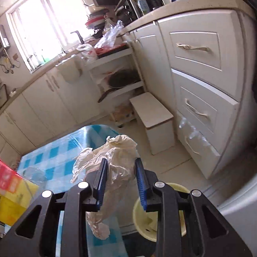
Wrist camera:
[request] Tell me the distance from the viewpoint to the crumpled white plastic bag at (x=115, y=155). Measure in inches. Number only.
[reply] 4.3
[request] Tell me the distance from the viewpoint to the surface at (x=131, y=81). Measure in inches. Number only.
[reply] 35.9
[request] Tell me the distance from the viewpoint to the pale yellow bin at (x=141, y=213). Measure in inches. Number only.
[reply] 14.6
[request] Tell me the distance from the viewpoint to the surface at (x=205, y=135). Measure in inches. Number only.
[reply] 15.9
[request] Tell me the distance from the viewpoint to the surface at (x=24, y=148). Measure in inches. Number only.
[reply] 47.2
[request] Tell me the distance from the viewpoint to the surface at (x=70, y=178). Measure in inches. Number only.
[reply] 12.5
